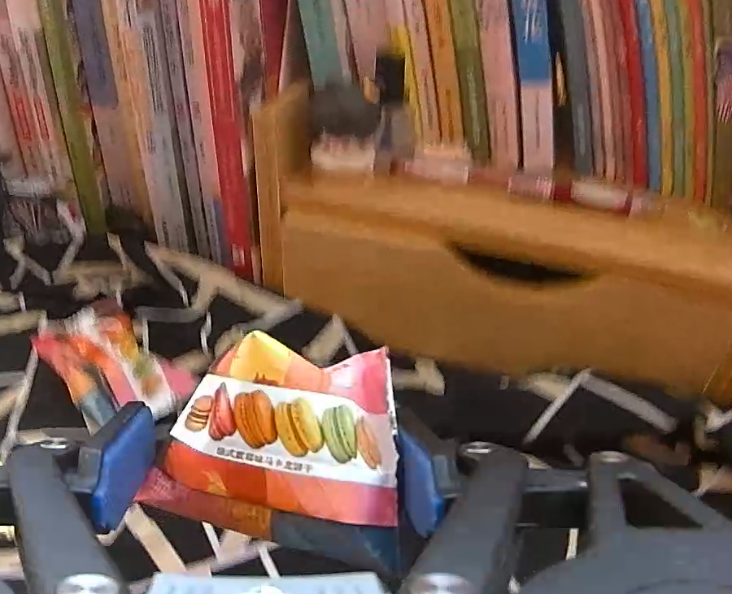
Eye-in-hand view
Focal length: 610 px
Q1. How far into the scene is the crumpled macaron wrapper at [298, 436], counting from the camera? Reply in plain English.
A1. The crumpled macaron wrapper at [298, 436] appears at a camera distance of 12.0 cm.

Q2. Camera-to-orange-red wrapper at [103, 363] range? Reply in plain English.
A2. Measured from the camera, the orange-red wrapper at [103, 363] is 26.4 cm away.

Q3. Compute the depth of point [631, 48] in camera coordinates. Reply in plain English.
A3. From the lens, point [631, 48] is about 26.1 cm away.

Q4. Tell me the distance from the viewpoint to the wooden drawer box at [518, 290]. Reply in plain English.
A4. The camera sees the wooden drawer box at [518, 290] at a depth of 27.5 cm.

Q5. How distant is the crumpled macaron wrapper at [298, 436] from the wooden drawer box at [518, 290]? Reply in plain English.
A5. Going straight from the wooden drawer box at [518, 290] to the crumpled macaron wrapper at [298, 436] covers 18.0 cm.

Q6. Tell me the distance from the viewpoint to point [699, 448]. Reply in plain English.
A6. Measured from the camera, point [699, 448] is 24.6 cm away.

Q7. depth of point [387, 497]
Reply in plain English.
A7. The depth of point [387, 497] is 11.5 cm.

